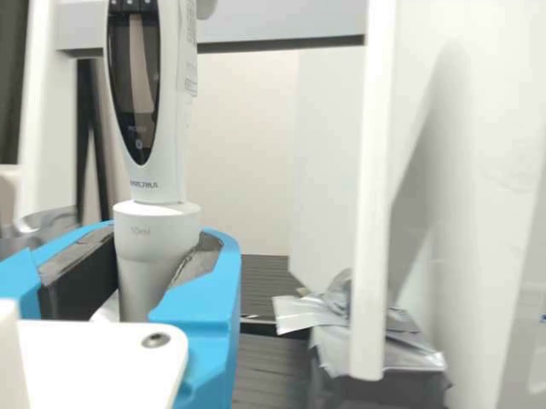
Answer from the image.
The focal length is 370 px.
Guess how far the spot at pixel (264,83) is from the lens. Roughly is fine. 40 in
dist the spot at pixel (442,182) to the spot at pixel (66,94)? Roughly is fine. 13 in
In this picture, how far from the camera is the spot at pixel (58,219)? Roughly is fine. 12 in
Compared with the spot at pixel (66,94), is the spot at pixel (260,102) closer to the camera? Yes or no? No
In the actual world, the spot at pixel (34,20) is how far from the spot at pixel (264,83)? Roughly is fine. 29 in
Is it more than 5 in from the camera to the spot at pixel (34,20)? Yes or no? Yes
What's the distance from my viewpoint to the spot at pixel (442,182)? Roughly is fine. 12 in
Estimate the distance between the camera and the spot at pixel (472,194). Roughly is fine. 11 in
